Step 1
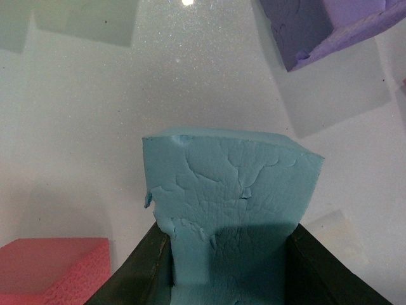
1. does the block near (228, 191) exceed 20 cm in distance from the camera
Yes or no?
No
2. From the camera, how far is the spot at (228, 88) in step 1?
It's roughly 13.9 cm from the lens.
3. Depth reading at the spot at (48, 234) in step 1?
14.8 cm or so.
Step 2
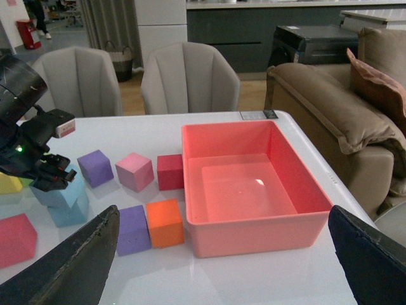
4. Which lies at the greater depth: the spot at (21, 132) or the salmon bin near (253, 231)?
That's the salmon bin near (253, 231).
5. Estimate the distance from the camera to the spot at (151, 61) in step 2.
About 108.8 cm from the camera.
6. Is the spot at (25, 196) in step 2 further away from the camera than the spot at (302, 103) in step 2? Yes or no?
No
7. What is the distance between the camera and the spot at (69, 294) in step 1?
Its depth is about 10.7 cm.
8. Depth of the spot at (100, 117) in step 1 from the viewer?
It's 14.2 cm away.
